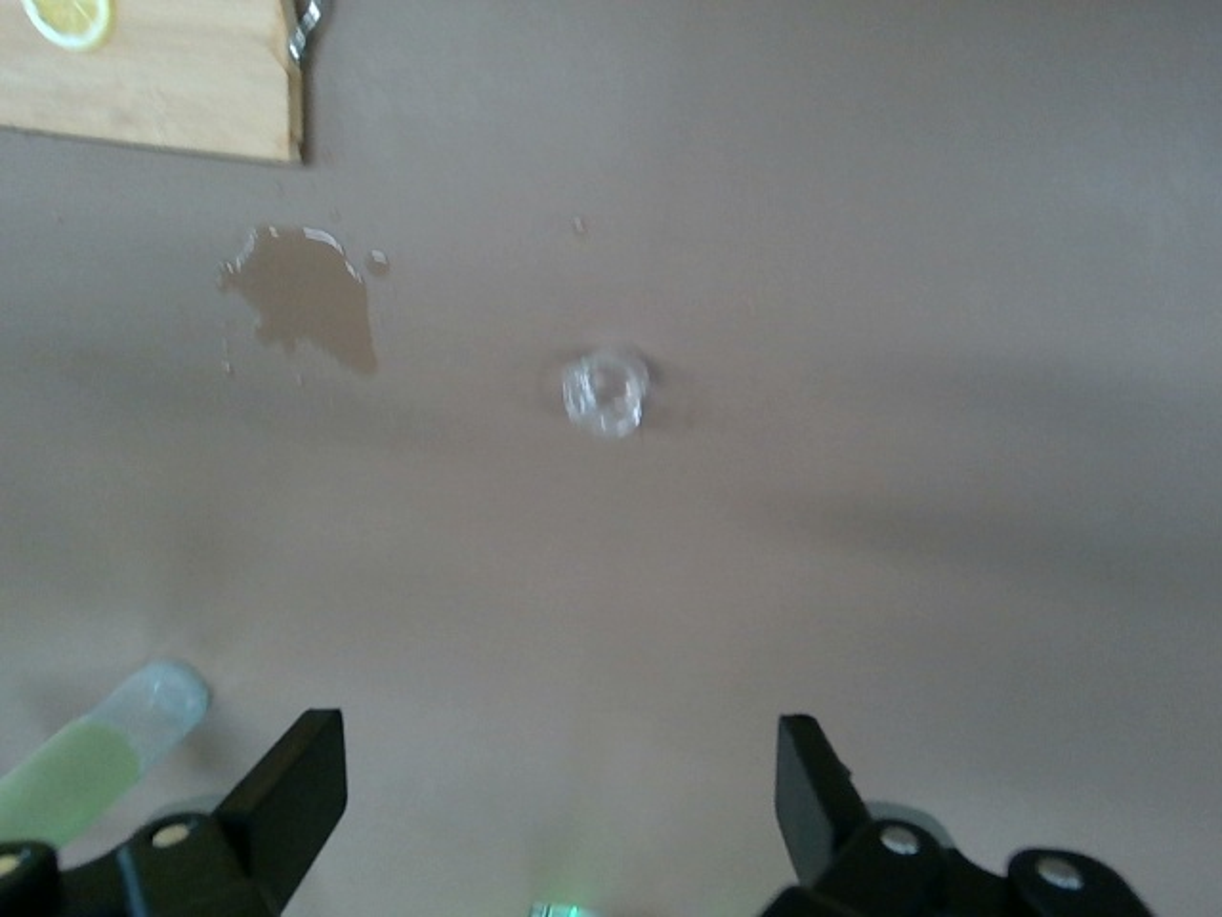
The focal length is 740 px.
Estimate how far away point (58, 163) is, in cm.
52.5
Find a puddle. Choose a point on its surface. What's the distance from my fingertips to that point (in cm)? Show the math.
Where the fingertips would meet: pixel (567, 731), depth ≈ 16.4 cm
Puddle: pixel (302, 287), depth ≈ 52.6 cm
Ahead = object depth − fingertip depth = 52.6 − 16.4 = 36.2 cm
Right of the fingertips ≈ -21.3 cm
Down from the fingertips ≈ -18.5 cm
Total distance = √(ahead² + right² + down²) = √(36.2² + (-21.3)² + (-18.5)²) = 45.9 cm
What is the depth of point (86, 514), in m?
0.629
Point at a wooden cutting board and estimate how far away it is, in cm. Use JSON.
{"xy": [188, 75], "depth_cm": 47.1}
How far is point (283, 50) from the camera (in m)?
0.457
